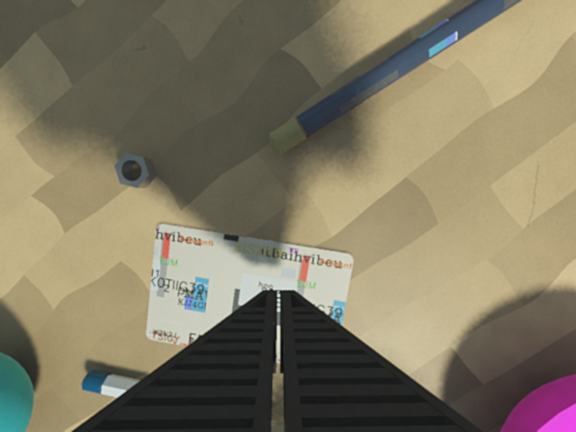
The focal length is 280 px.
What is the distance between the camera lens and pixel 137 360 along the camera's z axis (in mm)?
131

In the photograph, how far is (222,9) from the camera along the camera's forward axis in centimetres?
11.2

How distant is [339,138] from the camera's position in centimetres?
11.5

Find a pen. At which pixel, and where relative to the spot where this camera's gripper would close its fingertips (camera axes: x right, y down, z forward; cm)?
[389, 71], offset (4.0, -8.4, -0.1)

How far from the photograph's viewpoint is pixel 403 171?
11.5 cm

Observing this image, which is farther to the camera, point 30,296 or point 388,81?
point 30,296

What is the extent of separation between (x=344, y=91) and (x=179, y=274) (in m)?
0.101

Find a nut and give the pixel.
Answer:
(127, 173)

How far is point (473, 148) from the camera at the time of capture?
0.367ft

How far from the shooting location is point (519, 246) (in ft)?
0.377

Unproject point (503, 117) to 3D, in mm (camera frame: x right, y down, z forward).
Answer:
(84, -38, 110)

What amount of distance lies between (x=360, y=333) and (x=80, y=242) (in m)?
0.131

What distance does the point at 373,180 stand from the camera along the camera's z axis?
0.116m

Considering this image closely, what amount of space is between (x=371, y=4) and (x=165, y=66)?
0.085 metres

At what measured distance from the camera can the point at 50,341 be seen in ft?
0.437

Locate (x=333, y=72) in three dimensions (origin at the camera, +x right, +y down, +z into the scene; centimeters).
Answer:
(1.8, -5.7, 11.2)

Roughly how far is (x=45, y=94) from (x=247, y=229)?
0.104 metres

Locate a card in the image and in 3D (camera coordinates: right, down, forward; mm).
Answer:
(231,276), at (-24, 26, 123)
